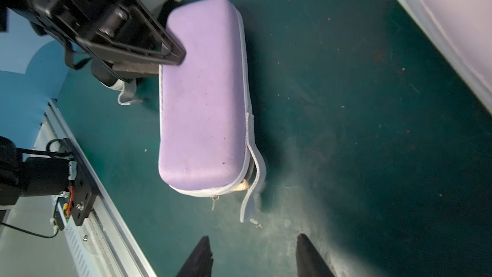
What is the projected distance from the fingertips to the off-white sleeve at (x=466, y=36) along the approach direction? In cm, please. Tell me briefly.
Answer: About 5.3 cm.
How far up or down in the gripper frame must the TCP shift to be aligned with the off-white sleeve at (x=466, y=36)? In cm, please. Tell me briefly.
Answer: 8.7 cm up.
how far sideways is the off-white sleeve at (x=466, y=36) from the tool tip
In cm, please. Tell me briefly.
Answer: It comes to 11.5 cm right.
